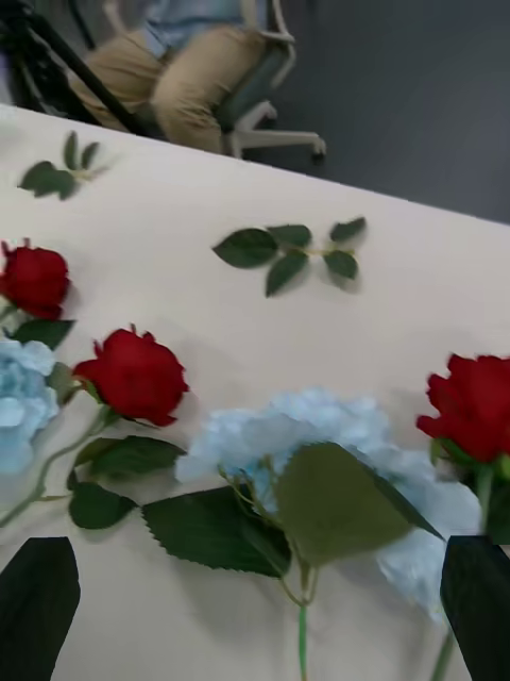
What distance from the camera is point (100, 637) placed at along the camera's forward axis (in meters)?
0.272

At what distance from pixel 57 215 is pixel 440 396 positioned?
0.529 meters

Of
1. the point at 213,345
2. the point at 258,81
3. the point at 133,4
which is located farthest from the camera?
the point at 133,4

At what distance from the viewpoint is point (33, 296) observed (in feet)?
1.369

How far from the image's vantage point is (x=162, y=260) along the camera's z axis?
0.461 m

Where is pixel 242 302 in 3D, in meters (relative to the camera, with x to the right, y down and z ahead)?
(-0.007, -0.037, 0.399)

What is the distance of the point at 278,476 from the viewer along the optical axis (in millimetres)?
241

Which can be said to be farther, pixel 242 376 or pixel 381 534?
pixel 242 376

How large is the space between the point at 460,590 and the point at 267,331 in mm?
292

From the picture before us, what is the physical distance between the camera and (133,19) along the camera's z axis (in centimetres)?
140.8

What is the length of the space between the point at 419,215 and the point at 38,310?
1.294 feet

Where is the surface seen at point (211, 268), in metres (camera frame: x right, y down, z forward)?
(-0.039, -0.076, 0.435)

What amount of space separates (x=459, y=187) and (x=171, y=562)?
1357mm

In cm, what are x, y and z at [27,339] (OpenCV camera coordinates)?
(-23.3, -0.2, 43.5)

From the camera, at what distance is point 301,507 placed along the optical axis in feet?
0.734

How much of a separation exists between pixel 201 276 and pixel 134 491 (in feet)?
0.715

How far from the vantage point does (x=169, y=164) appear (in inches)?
22.27

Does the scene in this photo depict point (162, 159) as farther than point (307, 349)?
Yes

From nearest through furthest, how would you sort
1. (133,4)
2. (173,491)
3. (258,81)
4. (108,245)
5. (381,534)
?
(381,534) → (173,491) → (108,245) → (258,81) → (133,4)

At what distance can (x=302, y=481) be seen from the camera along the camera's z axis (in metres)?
0.224

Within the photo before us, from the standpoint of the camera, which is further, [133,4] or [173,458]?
[133,4]

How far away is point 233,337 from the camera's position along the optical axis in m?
0.380

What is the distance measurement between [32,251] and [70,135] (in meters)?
0.292
